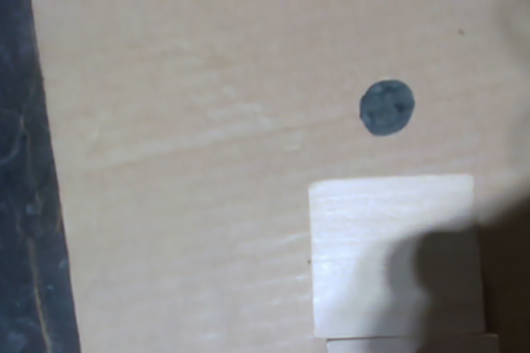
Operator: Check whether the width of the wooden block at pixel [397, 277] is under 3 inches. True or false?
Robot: True
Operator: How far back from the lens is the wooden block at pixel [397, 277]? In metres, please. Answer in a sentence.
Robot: Measured from the camera, the wooden block at pixel [397, 277] is 0.174 metres away.
